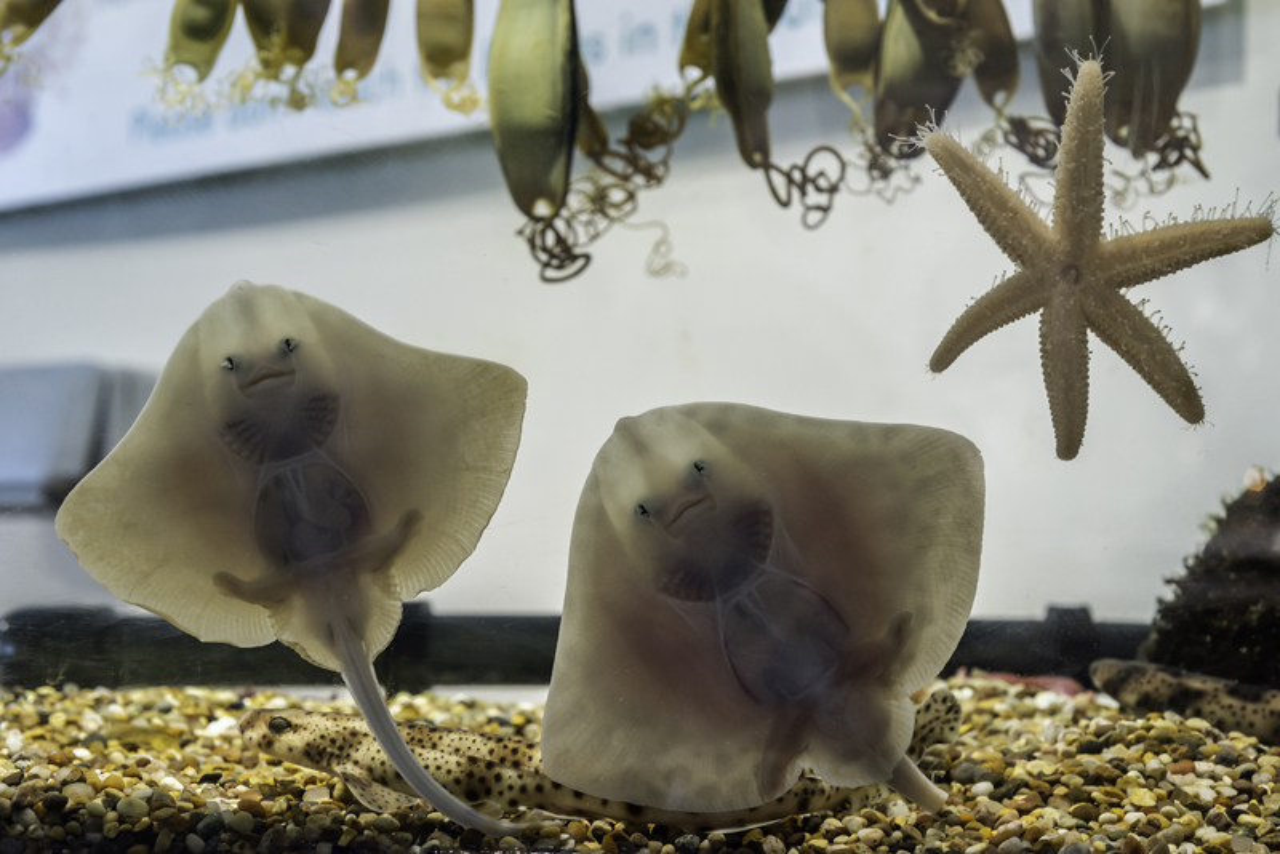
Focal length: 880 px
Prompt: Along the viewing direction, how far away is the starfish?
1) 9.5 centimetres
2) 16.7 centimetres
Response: 2

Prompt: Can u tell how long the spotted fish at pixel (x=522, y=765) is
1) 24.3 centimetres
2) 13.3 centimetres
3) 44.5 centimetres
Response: 2

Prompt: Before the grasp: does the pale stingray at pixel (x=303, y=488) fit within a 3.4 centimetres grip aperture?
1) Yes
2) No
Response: 2

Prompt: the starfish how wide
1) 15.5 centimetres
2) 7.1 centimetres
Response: 2

